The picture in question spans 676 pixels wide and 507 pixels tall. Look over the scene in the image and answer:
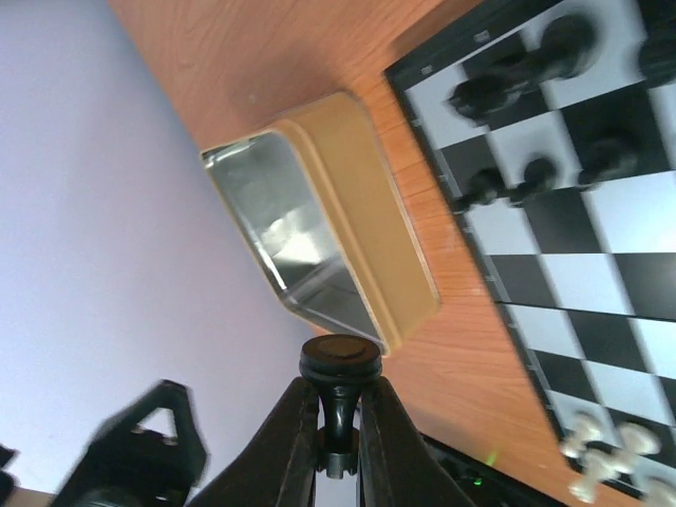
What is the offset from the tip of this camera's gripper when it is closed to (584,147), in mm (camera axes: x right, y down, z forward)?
(90, -71, 55)

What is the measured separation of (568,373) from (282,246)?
0.949 ft

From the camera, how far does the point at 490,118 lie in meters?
0.174

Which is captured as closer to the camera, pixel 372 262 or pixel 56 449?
pixel 372 262

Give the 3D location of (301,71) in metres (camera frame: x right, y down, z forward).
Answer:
(-0.025, -0.125, 0.285)

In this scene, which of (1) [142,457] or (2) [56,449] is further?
(2) [56,449]

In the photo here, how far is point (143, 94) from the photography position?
58.1 centimetres

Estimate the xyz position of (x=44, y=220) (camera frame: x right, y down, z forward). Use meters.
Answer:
(-0.374, -0.040, 0.523)

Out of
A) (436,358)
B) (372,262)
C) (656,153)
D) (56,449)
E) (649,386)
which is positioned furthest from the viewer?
(56,449)

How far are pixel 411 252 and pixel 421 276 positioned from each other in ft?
0.068

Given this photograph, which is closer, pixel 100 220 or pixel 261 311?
pixel 100 220

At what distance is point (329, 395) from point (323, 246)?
0.337 metres

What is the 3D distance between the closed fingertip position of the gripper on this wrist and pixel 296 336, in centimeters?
58.7

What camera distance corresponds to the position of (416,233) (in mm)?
289

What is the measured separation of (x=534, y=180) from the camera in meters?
0.165

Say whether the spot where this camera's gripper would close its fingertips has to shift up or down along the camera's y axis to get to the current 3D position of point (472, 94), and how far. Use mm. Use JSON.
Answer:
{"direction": "up", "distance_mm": 89}

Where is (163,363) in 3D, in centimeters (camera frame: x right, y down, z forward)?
(-24.5, 15.8, 57.9)

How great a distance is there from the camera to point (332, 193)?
24.9 cm

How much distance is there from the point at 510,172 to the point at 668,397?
0.405 feet

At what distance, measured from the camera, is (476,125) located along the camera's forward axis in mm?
181

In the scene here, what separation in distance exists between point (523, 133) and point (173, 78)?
1.453ft

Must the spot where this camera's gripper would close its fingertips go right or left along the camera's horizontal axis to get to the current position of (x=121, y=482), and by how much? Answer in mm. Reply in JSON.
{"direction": "left", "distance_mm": 117}

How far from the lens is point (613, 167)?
0.146 m

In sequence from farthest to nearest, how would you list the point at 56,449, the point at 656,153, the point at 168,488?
the point at 56,449 > the point at 168,488 > the point at 656,153

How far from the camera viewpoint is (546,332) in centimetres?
22.1

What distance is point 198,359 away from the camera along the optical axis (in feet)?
1.970

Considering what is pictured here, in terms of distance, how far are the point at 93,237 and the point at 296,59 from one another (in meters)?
0.414
